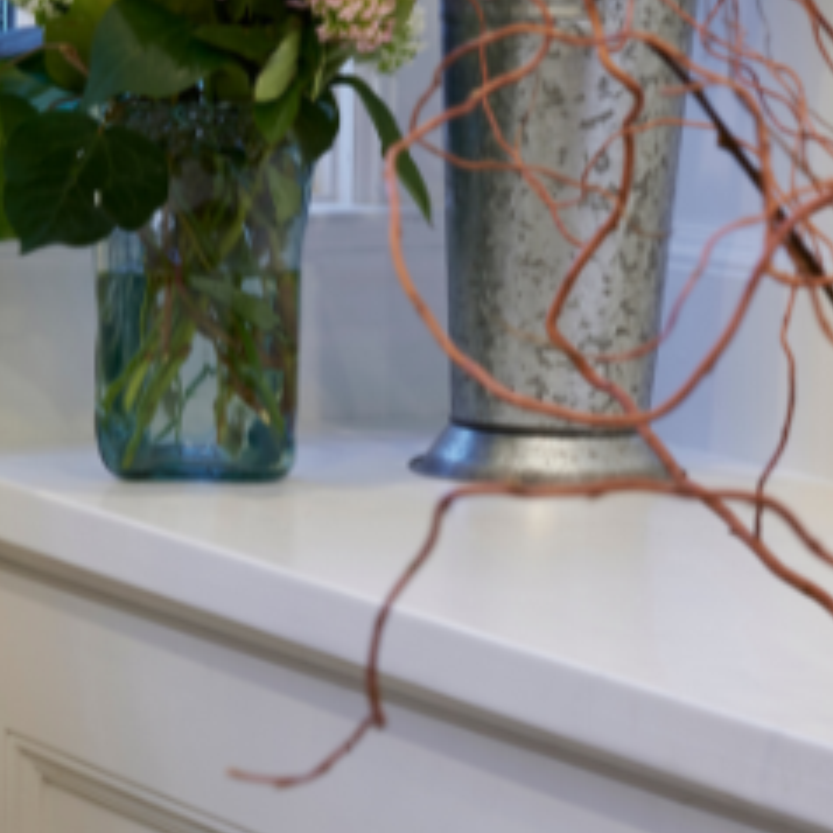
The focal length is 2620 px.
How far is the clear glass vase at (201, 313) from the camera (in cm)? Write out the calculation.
Endpoints: (206, 99), (185, 479)
True size ≈ 30.1 cm
Apparent size = √((206 − 185)² + (479 − 99)²) = 381 px
Depth = focal length × true size / apparent size = 2620 × 30.1 / 381 = 207.0 cm
